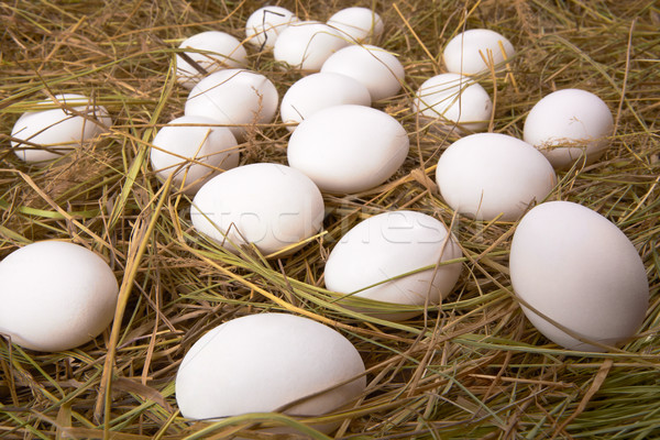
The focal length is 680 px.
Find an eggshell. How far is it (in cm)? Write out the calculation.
Pixel: (270, 369)
Edges: (177, 375), (362, 362)
Size in pixels = sqrt((362 - 177)**2 + (375 - 362)**2) = 185 px
Physical size ~ 5.6 cm
Distance = focal length * physical size / size in pixels = 680 * 5.6 / 185 = 20.6 cm
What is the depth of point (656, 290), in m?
0.235
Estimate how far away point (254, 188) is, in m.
0.256
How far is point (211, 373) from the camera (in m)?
0.204
